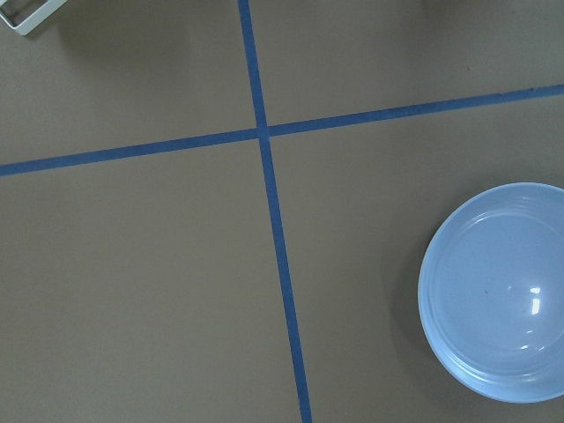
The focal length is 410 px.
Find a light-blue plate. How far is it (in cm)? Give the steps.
Position in the image: (498, 291)
Edges: (490, 189), (490, 397)
Apparent size = 397 - 189 = 208 px
True size ~ 19.4 cm
Depth = focal length * true size / apparent size = 410 * 19.4 / 208 = 38.2 cm
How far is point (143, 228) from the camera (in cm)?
38.2
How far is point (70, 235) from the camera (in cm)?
37.9
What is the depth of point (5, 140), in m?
0.374
